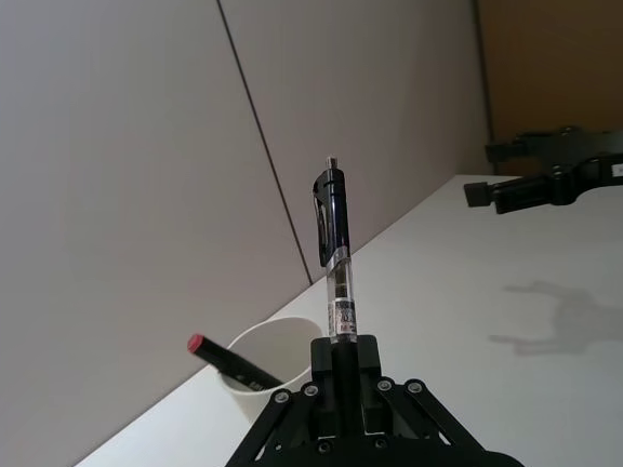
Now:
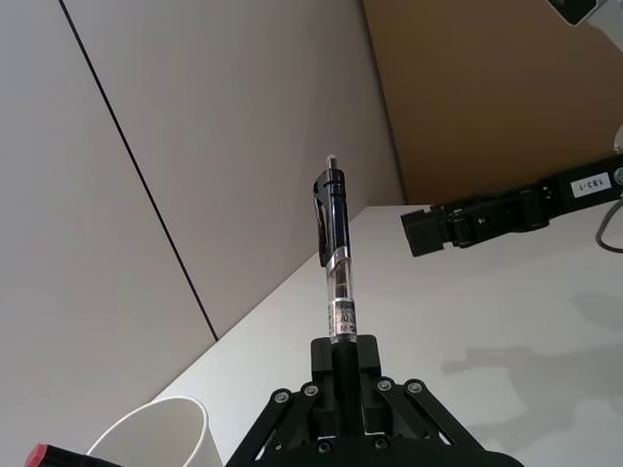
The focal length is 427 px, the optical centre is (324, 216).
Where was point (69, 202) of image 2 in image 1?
[201, 146]
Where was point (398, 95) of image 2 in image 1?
[501, 65]
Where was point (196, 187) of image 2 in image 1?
[303, 142]
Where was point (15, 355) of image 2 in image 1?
[154, 271]
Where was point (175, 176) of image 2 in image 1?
[287, 130]
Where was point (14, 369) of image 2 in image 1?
[153, 282]
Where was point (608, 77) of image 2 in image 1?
out of view
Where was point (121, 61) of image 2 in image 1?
[250, 20]
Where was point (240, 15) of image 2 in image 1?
out of view
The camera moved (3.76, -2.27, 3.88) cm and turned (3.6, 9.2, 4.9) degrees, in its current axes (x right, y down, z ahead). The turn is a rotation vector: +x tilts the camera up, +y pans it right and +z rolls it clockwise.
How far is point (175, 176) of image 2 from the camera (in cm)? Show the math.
Same point in image 1: (287, 130)
Lens distortion: small
Without the rotation = (287, 130) rotated by (-3.6, -9.2, -4.9) degrees = (211, 162)
Shift in x = 211 - 175 = 36 px
Pixels from centre = 211 - 324 = -113 px
Depth = (focal length * move right - pixels from centre * move ahead) / shift = (427 * 3.76 - (-113) * 3.88) / 36 = (1605.52 - (-438.44)) / 36 = 2043.96 / 36 = 56.8 cm
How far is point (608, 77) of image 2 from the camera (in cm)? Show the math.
Same point in image 1: out of view, so can't triangulate
Depth: about 63.0 cm
